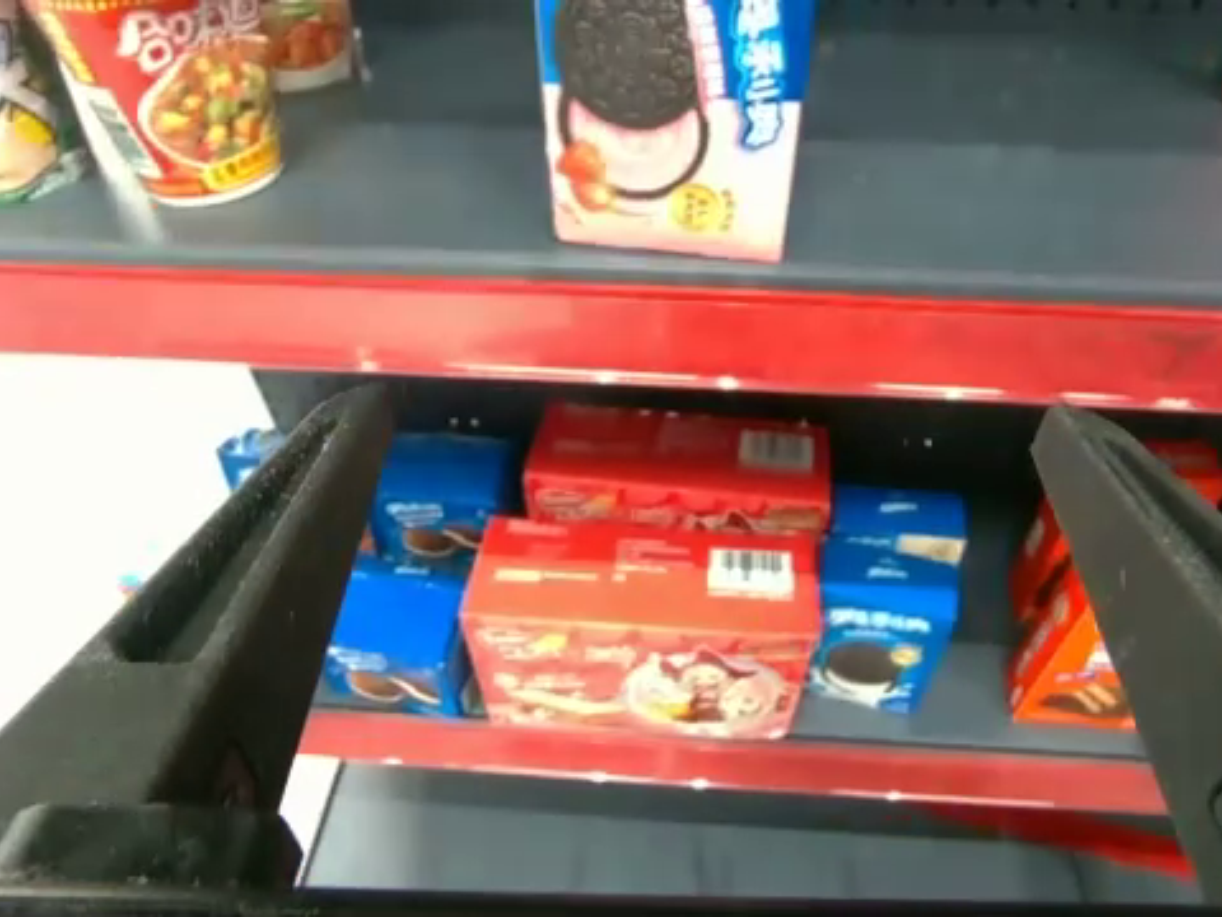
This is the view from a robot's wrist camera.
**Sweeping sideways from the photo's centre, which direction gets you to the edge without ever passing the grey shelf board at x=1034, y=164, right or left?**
left

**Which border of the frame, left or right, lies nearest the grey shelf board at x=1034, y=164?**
right

